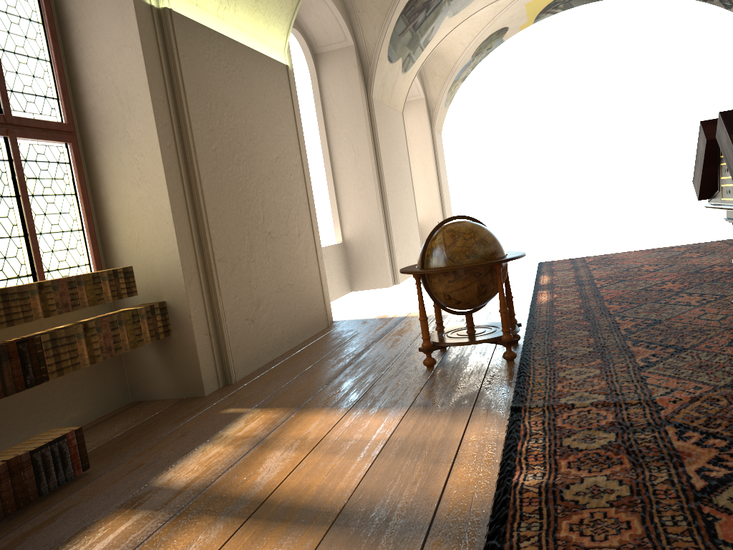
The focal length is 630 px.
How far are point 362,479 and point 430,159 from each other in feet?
60.1

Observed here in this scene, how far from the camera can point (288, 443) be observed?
467 cm

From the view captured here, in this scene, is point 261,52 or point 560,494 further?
point 261,52

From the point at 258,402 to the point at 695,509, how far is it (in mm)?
3997

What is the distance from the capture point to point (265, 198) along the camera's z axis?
8221 mm

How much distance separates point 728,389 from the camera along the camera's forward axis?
4328mm

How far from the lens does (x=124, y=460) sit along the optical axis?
4865 mm

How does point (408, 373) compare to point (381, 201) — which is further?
point (381, 201)

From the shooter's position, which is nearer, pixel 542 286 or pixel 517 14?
pixel 542 286

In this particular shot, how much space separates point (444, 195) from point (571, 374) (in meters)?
17.3

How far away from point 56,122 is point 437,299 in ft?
13.4

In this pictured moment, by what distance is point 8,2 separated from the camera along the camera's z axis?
228 inches

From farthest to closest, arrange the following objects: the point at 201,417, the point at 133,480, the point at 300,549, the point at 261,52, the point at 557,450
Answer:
the point at 261,52
the point at 201,417
the point at 133,480
the point at 557,450
the point at 300,549

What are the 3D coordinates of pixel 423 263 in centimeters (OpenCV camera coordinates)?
(56, -24, 624)

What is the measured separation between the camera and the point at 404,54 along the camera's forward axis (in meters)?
15.2

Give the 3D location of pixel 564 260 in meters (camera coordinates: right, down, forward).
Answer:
(4.34, -0.60, 13.92)

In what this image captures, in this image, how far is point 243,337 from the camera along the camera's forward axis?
7.25 metres

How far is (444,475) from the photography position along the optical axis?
3700mm

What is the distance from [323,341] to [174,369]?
2.50m

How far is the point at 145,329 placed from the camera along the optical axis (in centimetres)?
613

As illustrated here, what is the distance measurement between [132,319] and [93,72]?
254 centimetres

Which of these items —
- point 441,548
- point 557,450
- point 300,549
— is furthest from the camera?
point 557,450

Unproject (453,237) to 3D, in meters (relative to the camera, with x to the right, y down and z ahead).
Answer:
(0.84, -0.49, 6.13)
